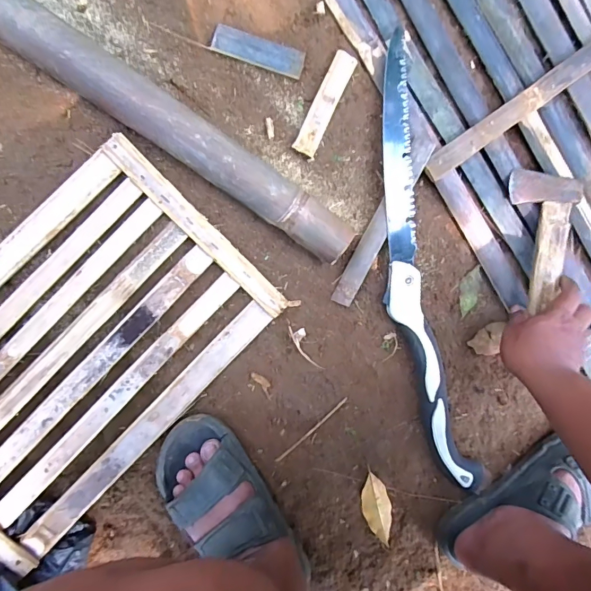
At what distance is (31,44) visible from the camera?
0.406 metres

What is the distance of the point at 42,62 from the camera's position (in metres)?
0.417

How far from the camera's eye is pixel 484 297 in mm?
575

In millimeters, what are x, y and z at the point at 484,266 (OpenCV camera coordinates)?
(253, -39, 563)

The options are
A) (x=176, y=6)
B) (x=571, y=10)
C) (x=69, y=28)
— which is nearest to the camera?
(x=69, y=28)

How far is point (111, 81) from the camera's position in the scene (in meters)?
0.422

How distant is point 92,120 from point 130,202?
0.110m

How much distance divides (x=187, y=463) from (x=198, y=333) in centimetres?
16.6

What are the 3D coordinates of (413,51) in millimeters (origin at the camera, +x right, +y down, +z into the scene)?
(145, -304, 518)

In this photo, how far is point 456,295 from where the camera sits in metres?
0.570

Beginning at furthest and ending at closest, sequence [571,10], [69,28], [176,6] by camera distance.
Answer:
[571,10] > [176,6] > [69,28]

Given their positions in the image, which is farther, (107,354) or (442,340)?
(442,340)

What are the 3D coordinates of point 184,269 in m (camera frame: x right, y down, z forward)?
(-0.139, -0.032, 0.490)

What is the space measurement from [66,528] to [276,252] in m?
0.433

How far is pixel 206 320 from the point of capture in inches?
19.79

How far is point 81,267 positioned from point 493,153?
0.542m

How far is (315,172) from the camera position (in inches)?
20.47

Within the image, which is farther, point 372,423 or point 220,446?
point 372,423

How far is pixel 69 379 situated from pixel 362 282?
1.281 feet

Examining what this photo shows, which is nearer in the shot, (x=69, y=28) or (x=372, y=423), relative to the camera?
(x=69, y=28)

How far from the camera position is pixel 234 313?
1.712 ft

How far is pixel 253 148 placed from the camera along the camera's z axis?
505 millimetres

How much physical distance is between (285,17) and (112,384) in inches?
19.80
